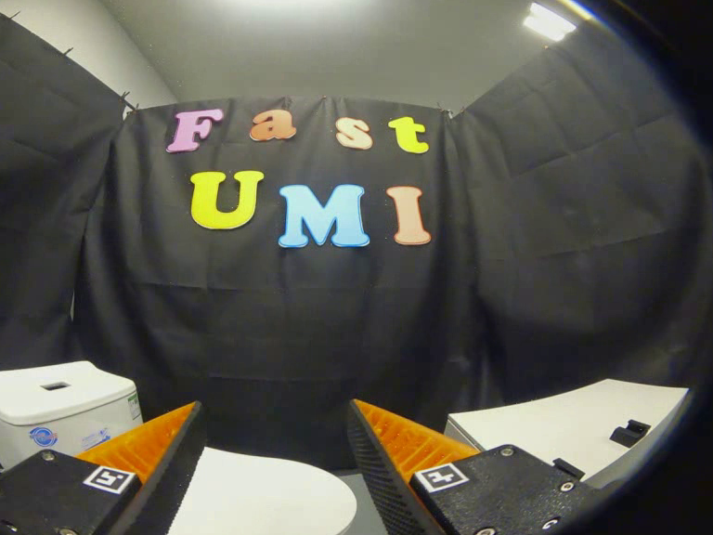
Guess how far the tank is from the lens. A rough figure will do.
257mm

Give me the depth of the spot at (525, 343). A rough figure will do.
952mm

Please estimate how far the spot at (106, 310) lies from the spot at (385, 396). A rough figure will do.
1259mm

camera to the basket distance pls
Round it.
I don't see the basket anywhere in the frame.

